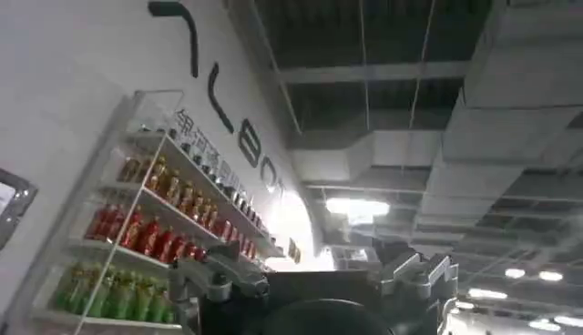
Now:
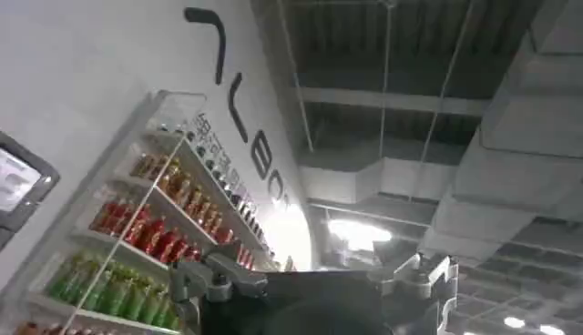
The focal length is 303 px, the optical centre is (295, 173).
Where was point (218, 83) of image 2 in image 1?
[195, 76]
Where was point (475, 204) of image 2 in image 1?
[466, 165]
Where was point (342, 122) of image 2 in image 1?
[326, 100]
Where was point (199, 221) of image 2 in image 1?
[194, 217]
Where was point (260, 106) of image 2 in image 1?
[241, 94]
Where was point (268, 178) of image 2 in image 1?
[259, 166]
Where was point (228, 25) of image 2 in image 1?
[194, 13]
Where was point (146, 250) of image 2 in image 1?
[144, 252]
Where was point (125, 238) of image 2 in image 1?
[121, 243]
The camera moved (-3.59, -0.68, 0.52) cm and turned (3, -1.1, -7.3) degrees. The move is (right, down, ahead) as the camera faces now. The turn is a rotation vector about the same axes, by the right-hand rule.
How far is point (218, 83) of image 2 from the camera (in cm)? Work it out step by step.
In image 1: (195, 76)
Lens distortion: small
With the camera's turn undone = (195, 76) rotated by (-3, 1.1, 7.3) degrees = (215, 82)
Disparity in x = 215 - 218 = -3 px, too small to triangulate
Depth ≈ 258.7 cm
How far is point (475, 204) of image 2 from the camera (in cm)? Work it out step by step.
In image 1: (466, 165)
Lens distortion: small
With the camera's turn undone = (466, 165) rotated by (-3, 1.1, 7.3) degrees = (473, 203)
Disparity in x = 473 - 475 = -2 px, too small to triangulate
Depth ≈ 431.0 cm
